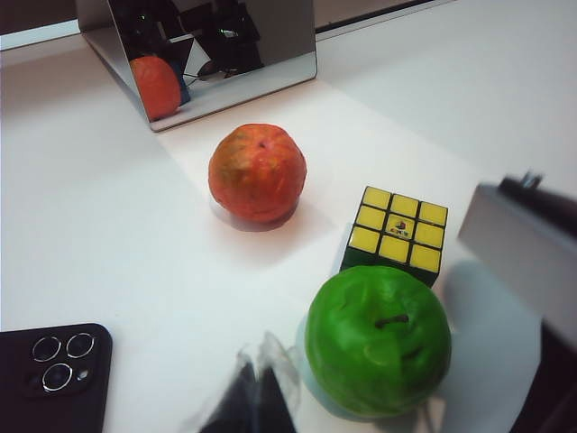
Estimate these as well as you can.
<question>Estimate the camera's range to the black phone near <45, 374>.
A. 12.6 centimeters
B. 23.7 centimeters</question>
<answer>B. 23.7 centimeters</answer>
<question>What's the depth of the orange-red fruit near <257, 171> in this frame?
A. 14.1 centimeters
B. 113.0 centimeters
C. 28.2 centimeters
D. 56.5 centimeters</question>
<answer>C. 28.2 centimeters</answer>
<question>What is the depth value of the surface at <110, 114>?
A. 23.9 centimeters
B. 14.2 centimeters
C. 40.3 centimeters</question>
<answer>C. 40.3 centimeters</answer>
